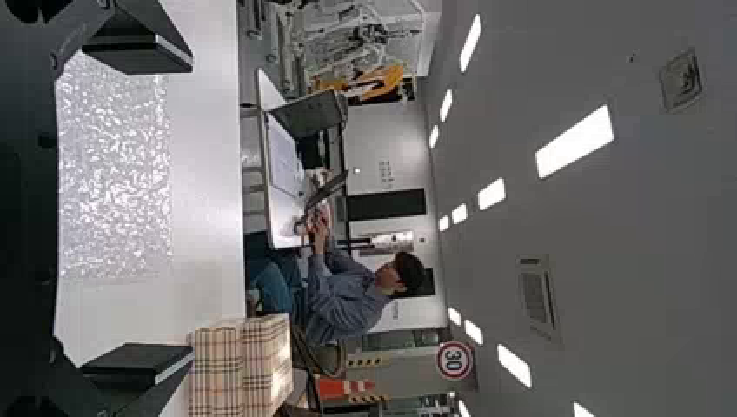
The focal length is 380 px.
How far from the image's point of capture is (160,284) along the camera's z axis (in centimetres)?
38.7

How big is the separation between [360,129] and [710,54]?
732.0cm

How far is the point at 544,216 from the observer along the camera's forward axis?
371.2cm

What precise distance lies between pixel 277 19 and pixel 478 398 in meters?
6.716

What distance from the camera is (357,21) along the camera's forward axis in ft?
16.029

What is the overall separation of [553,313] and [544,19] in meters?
2.776

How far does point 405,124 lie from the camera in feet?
28.492

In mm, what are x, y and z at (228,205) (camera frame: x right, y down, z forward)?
(-225, -2, 586)

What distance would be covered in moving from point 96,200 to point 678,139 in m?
2.621

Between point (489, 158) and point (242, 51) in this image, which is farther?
point (489, 158)

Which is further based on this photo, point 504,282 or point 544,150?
point 504,282

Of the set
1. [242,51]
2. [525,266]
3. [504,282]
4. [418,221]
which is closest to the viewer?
[242,51]

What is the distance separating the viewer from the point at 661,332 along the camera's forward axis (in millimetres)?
2298

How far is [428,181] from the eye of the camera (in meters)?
8.622

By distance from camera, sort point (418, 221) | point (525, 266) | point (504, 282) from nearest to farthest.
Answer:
point (525, 266), point (504, 282), point (418, 221)

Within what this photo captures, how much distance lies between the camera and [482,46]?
5.121 metres

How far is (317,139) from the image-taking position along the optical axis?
167.4 cm

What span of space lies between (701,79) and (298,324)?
2.393 metres

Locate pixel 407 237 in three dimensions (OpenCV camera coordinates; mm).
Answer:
(778, 694, 8696)

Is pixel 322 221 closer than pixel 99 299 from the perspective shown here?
No

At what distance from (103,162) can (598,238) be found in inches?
126.51

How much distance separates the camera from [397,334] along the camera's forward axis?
28.063ft

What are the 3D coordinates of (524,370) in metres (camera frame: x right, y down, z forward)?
(1.819, 1.988, 4.541)
